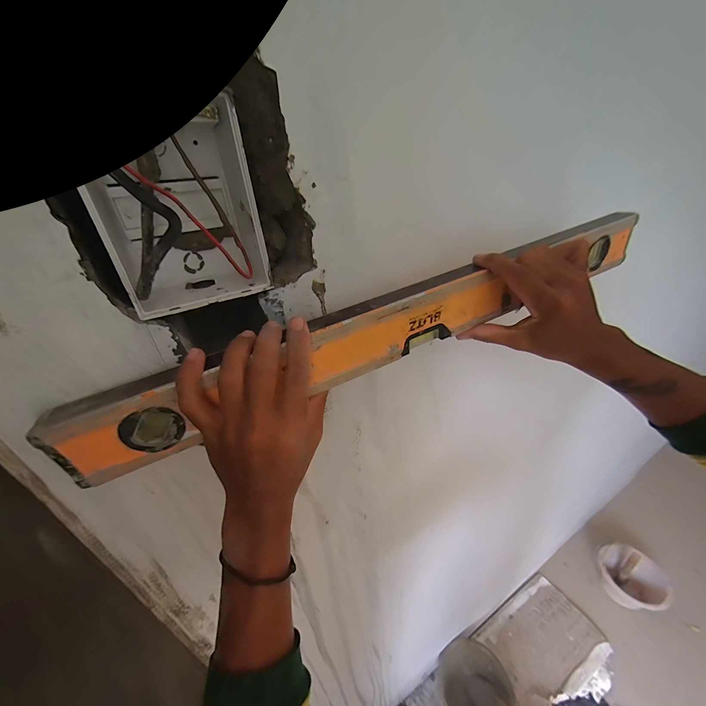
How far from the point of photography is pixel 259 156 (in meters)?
0.23

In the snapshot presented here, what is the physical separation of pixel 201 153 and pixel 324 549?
1.734ft

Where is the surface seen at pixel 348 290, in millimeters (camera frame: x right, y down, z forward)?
(-5, -64, 302)

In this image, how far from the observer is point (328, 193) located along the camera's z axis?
0.810ft

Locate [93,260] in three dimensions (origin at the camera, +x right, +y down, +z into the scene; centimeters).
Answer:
(-17.3, -6.1, 19.8)

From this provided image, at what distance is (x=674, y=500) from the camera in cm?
128.8

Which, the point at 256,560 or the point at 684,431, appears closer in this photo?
the point at 256,560

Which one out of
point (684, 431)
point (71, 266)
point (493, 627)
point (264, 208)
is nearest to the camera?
point (71, 266)

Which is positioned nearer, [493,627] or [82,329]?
[82,329]

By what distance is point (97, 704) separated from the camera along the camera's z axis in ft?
0.73

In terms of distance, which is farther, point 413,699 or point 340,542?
point 413,699

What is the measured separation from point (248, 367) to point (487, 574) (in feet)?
4.33

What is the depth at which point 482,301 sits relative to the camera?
0.30 meters

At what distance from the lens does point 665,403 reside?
28.6 cm

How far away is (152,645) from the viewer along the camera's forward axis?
0.995ft

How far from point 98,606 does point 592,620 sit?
5.664ft

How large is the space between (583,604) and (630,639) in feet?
0.48

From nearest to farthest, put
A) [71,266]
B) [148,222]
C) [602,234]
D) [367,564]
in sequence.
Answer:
[71,266], [148,222], [602,234], [367,564]

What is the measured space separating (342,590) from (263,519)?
0.45 meters

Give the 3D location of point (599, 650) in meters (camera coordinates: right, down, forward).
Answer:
(0.926, 1.117, 1.116)

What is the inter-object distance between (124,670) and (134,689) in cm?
2.1

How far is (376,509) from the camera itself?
0.49 meters

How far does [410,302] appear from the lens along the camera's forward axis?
26.6 cm
